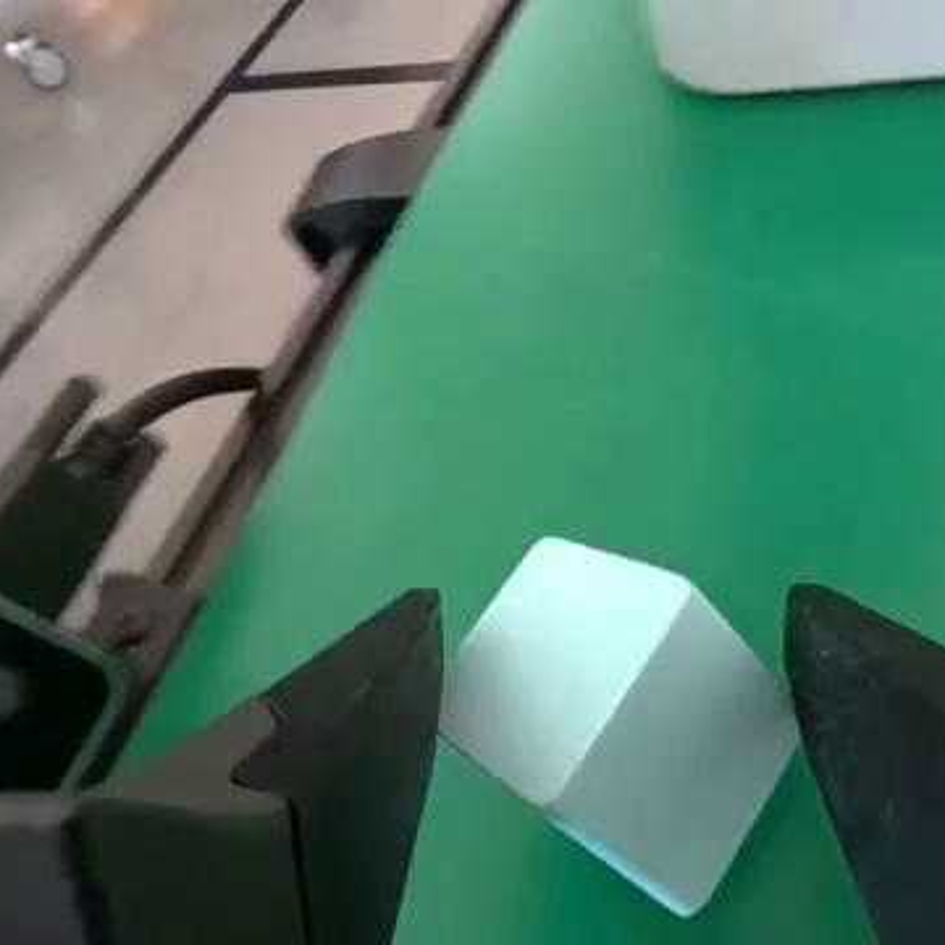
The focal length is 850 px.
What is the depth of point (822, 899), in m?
0.100
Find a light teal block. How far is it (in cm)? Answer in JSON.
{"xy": [607, 715], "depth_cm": 9.0}
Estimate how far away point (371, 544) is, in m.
0.144
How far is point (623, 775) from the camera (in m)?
0.091
